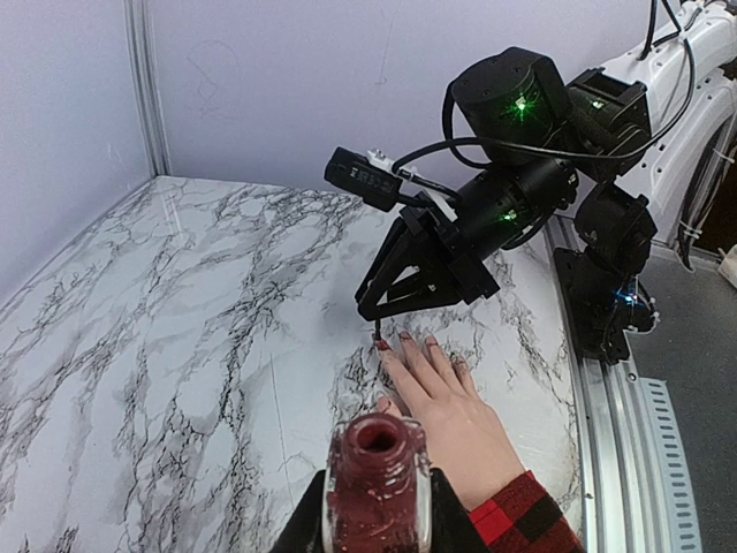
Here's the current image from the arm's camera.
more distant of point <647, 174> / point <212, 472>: point <647, 174>
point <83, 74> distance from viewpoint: 44.8 cm
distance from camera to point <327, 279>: 44.5 cm
